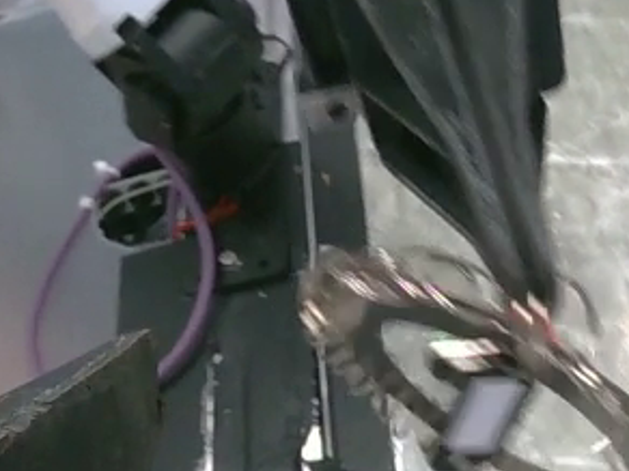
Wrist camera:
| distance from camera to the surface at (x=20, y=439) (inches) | 4.1 |
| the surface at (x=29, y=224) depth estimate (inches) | 25.0 |
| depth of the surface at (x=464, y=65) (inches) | 7.4 |
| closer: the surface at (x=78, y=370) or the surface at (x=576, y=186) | surface at (x=78, y=370) |
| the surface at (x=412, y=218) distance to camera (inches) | 21.1 |
